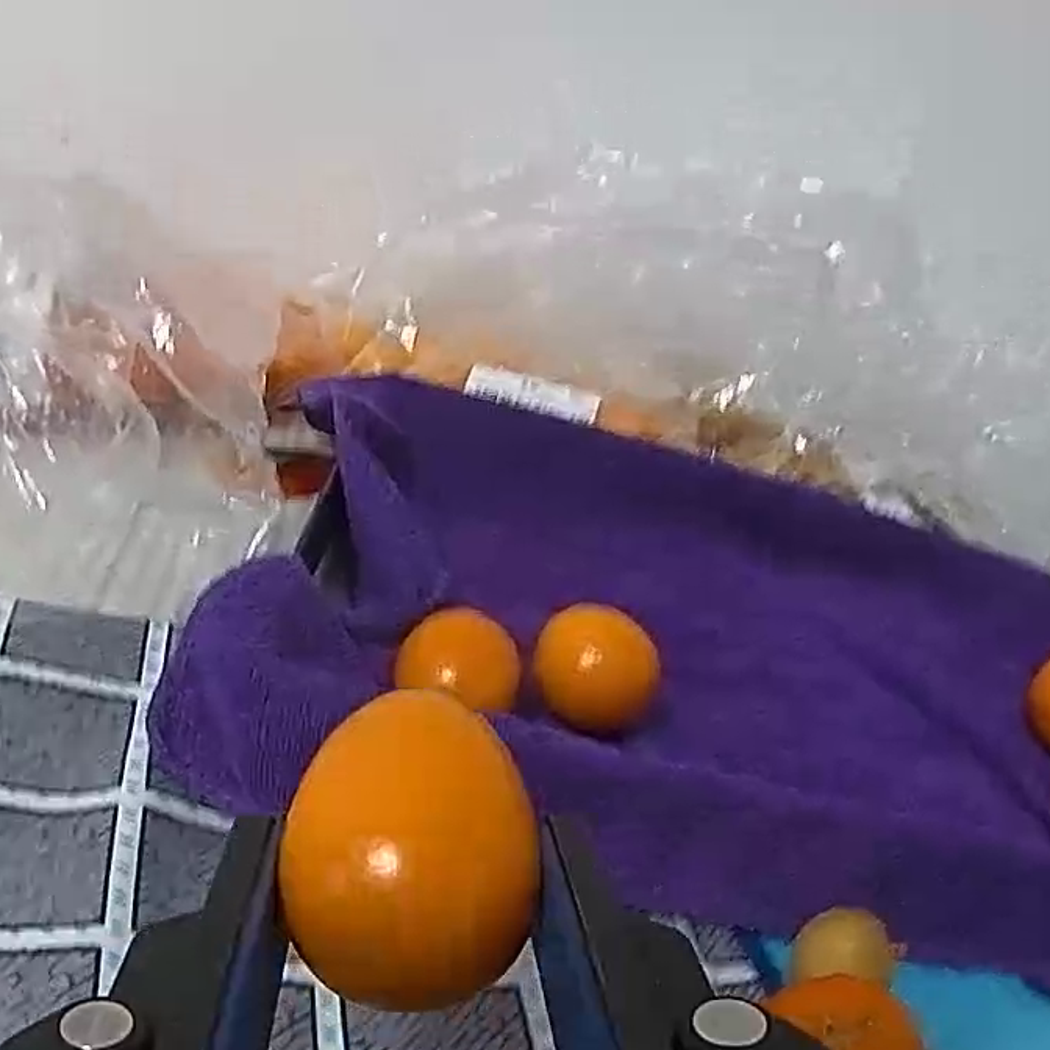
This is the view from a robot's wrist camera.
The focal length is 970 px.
What sign is the purple towel seen at [835, 742]'s horizontal offset from centre if rightward counts as positive, positive or negative?
positive
Suppose a toy car drives from the purple towel seen at [835, 742] straight to the photo's right side. Does it have to cross the middle of the photo?
no
